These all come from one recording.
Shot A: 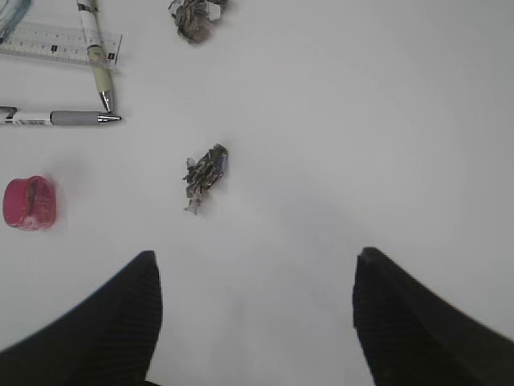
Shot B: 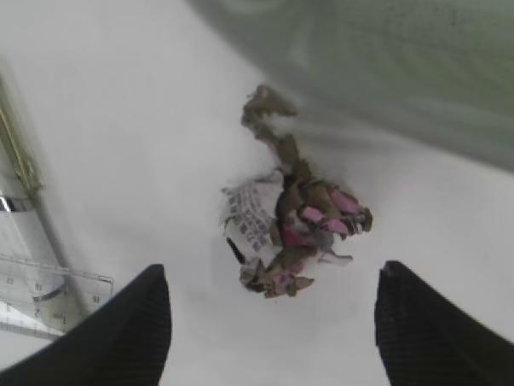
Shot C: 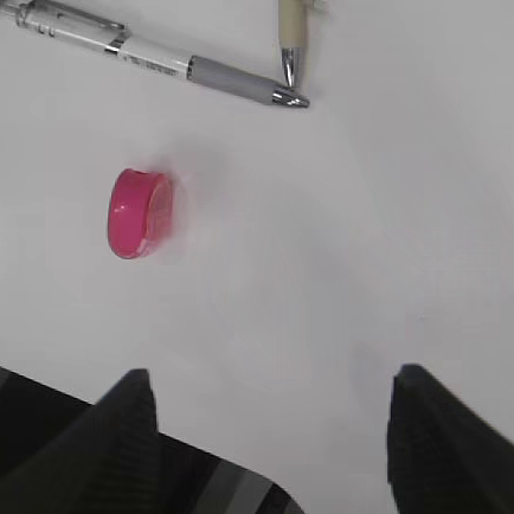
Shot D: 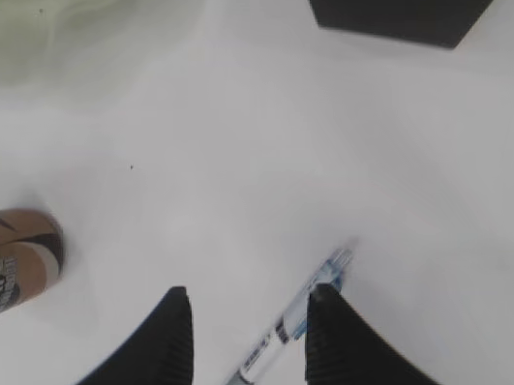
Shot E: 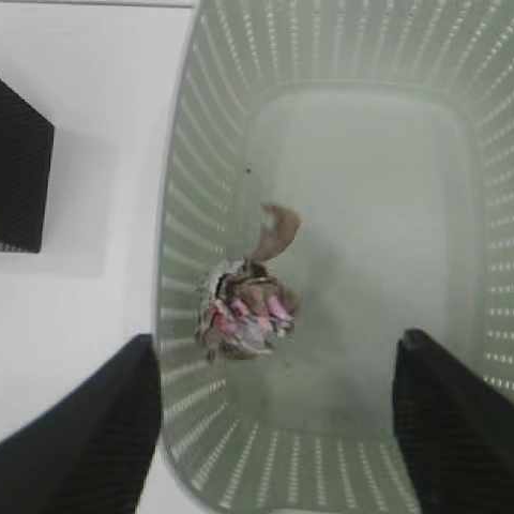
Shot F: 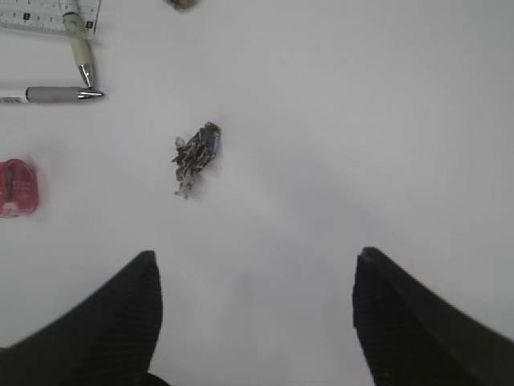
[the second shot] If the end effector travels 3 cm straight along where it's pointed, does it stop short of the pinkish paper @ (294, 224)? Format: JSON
{"result": false}
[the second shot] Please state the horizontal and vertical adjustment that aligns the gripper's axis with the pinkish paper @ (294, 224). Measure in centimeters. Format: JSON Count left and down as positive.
{"left_cm": -0.8, "down_cm": -0.8}
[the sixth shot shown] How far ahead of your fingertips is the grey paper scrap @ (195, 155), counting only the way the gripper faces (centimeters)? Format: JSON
{"result_cm": 15.4}
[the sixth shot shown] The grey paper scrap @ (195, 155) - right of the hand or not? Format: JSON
{"result": false}
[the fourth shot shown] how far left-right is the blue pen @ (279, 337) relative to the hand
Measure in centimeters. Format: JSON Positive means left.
{"left_cm": -1.9}
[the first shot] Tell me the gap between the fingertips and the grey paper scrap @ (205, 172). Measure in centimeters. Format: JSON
{"result_cm": 17.9}
